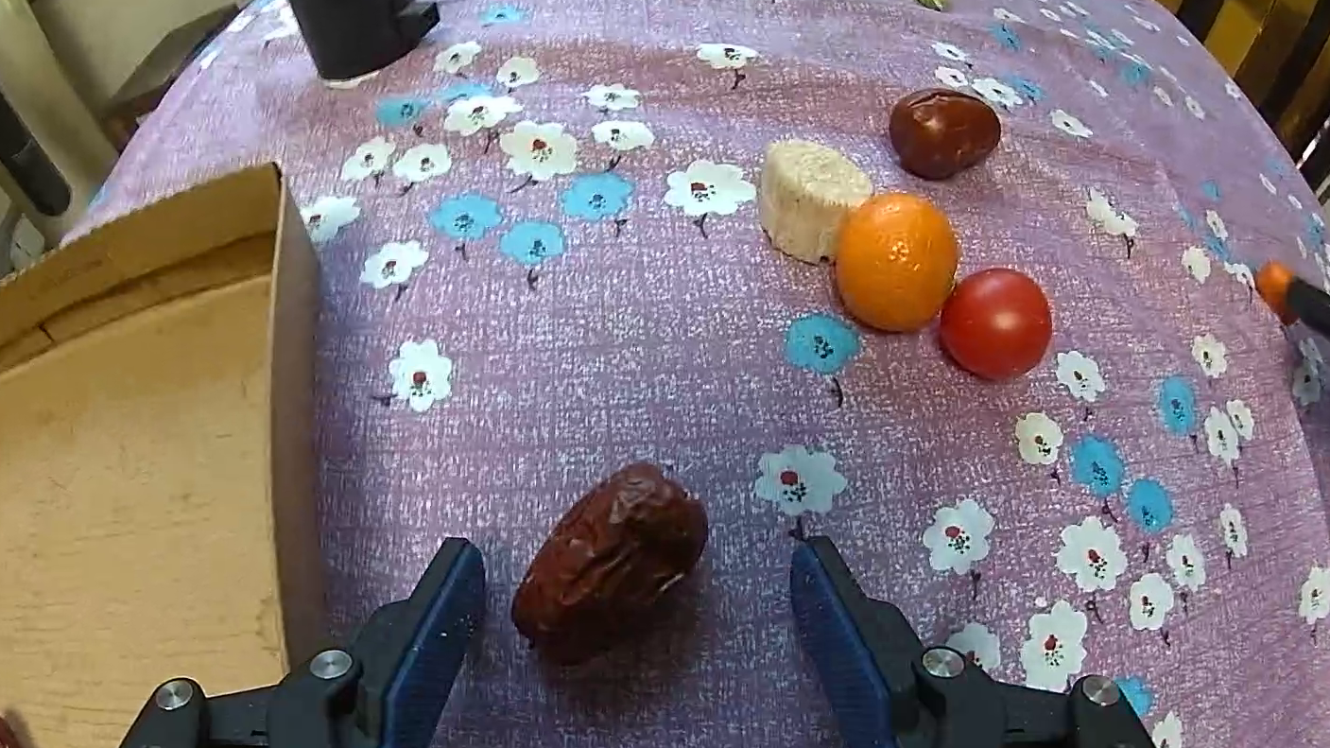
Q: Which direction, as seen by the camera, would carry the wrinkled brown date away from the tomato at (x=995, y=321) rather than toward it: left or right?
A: Left
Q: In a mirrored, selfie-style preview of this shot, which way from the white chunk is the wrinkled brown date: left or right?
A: Right
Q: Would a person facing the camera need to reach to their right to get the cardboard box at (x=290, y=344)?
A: Yes
